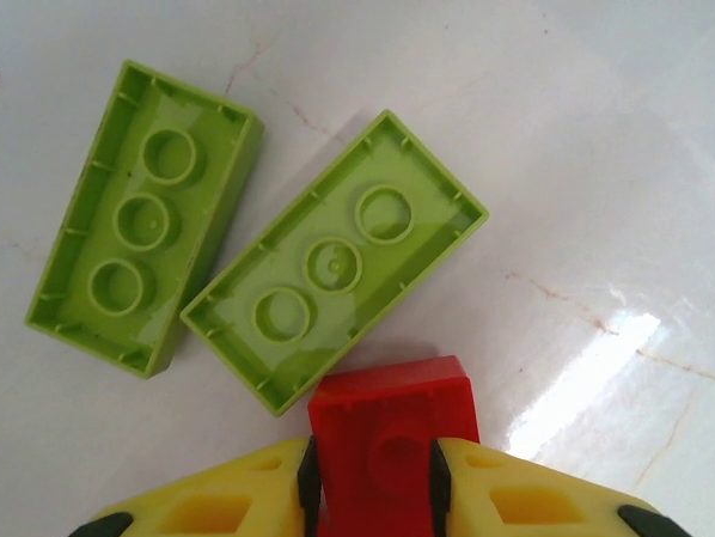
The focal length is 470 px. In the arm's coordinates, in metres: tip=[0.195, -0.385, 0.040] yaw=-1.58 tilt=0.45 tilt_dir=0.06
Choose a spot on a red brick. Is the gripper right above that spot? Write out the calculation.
Red brick: pixel (396, 413)
Going straight down, the gripper lands at: (374, 461)
Offset right in the picture ≈ 0.005 m
Offset up in the picture ≈ 0.009 m
Picture right, in the arm's axes = (cos(yaw), sin(yaw)) = (cos(-1.58), sin(-1.58)) = (-0.009, -1.000)
Picture up, in the arm's axes = (-sin(yaw), cos(yaw)) = (1.000, -0.009)
Move = offset right * picture right + offset up * picture up = 0.005 * (-0.009, -1.000) + 0.009 * (1.000, -0.009) = (0.009, -0.005) m
New position = tip + move = (0.195, -0.385) + (0.009, -0.005) = (0.204, -0.390) m
Distance to move = sqrt(0.009^2 + (-0.005)^2) = 0.010 m
Lined up (within 0.02 m)? 0.010 < 0.02, so yes
